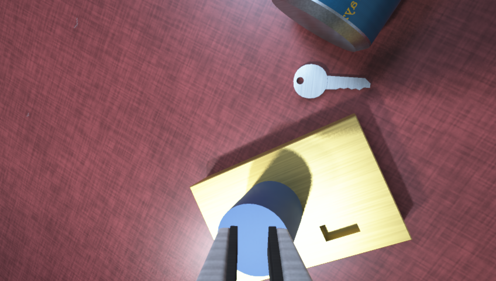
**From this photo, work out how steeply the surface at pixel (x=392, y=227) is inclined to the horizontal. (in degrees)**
0

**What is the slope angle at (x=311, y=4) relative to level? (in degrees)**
44

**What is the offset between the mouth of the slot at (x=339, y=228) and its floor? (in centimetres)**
0.6

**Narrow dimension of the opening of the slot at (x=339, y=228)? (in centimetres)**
0.9

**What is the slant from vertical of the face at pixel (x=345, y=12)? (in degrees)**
61

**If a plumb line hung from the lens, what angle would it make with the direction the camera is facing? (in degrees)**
19

